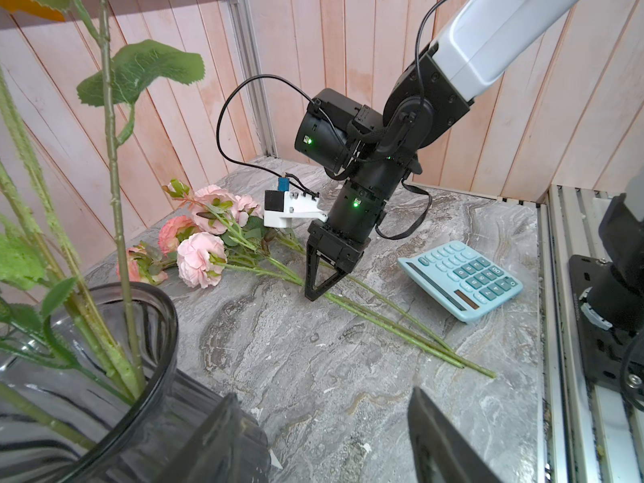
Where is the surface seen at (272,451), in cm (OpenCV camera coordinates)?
(-5.0, 20.0, 27.1)

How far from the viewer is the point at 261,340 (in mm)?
361

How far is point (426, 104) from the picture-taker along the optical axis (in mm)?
239

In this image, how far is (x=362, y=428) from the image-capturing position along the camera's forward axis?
27.7 centimetres

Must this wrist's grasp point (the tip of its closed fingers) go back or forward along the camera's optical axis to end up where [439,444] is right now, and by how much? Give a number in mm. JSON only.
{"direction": "back", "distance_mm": 28}

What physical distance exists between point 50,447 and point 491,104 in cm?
69.7

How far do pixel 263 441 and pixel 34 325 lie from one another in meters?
0.205

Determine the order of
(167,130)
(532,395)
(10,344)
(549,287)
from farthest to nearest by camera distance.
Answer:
(167,130), (549,287), (532,395), (10,344)

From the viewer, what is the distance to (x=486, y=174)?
596 mm

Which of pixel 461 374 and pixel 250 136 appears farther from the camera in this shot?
pixel 250 136

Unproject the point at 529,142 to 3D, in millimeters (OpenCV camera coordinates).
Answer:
(407, -181, 531)

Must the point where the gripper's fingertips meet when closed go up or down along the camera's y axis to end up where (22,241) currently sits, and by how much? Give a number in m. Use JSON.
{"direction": "up", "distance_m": 0.053}

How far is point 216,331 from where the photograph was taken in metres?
0.379

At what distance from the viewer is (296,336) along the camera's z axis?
361 millimetres

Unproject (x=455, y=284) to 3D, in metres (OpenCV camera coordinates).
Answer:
(0.182, 0.056, 0.365)

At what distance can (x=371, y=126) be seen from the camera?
27.8 cm

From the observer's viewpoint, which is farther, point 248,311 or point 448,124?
point 248,311

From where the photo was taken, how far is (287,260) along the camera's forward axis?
46.7cm

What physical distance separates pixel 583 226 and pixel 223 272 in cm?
62.0

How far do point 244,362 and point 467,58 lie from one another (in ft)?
1.227

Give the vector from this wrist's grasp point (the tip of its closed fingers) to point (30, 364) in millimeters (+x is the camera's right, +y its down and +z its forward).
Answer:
(-148, 6, 41)

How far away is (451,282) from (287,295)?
0.769 ft

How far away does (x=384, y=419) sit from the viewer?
28.0 centimetres

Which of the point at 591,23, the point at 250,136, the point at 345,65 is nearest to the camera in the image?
the point at 591,23

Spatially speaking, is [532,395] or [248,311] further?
[248,311]

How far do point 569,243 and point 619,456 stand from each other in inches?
11.54

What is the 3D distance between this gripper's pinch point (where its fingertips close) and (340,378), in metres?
0.244
